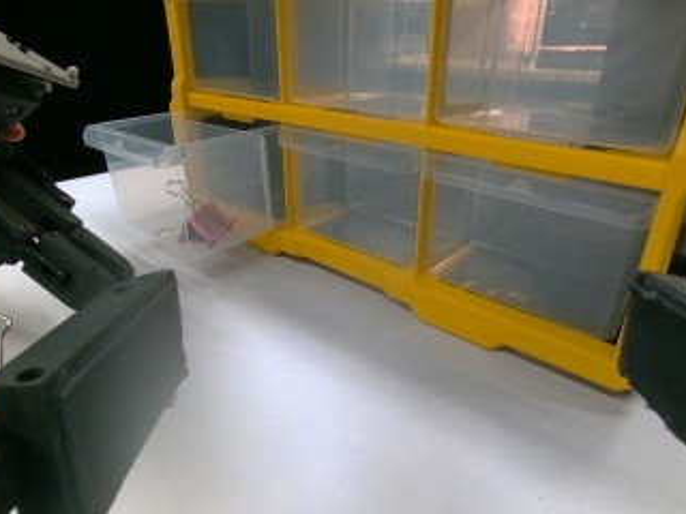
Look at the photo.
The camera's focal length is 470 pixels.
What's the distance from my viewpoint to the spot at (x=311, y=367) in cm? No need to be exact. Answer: 26cm
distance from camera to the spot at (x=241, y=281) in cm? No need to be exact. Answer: 34cm
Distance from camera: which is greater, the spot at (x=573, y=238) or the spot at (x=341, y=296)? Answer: The spot at (x=341, y=296)
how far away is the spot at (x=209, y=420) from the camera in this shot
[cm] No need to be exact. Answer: 22cm
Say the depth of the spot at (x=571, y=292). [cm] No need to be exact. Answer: 24cm
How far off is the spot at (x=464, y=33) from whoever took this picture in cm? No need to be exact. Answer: 23cm
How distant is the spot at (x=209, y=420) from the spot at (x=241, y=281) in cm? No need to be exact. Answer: 14cm
